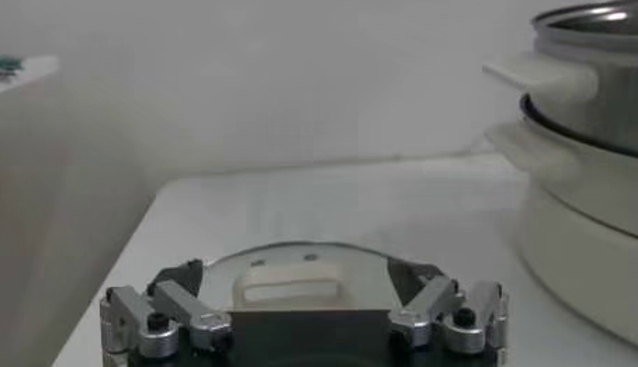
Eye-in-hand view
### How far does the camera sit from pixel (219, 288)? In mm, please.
438

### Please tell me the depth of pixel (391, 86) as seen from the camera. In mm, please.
672

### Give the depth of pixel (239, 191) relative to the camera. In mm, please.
639

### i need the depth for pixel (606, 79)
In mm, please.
309

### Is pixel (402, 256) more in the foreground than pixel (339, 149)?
Yes

